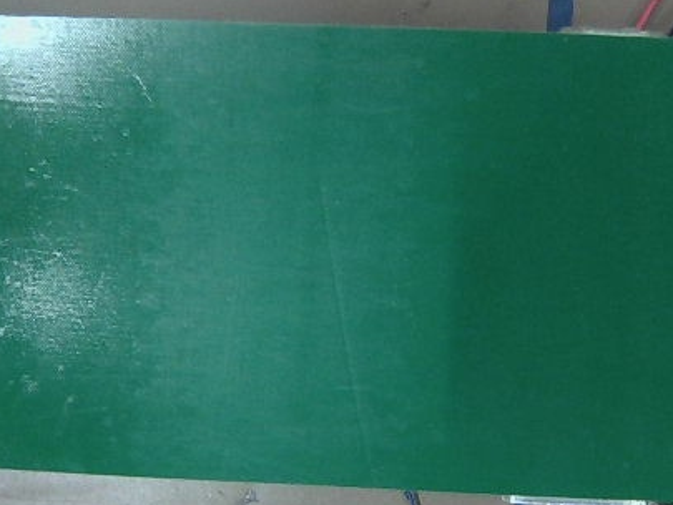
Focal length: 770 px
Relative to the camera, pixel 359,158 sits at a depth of 25.7 cm.
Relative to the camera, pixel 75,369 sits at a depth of 26.1 cm.
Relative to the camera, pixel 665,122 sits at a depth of 25.0 cm.
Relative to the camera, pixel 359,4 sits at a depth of 32.7 cm.
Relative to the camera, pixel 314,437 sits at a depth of 25.5 cm.
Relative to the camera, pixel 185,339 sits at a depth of 25.9 cm.
